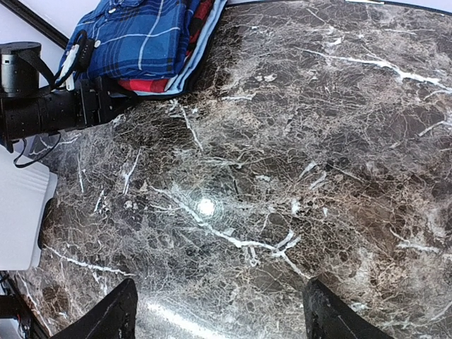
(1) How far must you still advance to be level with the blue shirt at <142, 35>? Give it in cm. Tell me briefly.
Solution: The blue shirt at <142, 35>: 26.9 centimetres.
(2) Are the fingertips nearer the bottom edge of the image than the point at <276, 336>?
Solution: No.
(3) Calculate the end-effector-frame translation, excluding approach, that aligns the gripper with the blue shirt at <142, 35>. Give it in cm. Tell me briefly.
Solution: Shift 10.6 centimetres to the left and 13.0 centimetres up.
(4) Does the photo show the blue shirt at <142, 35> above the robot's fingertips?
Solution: Yes.
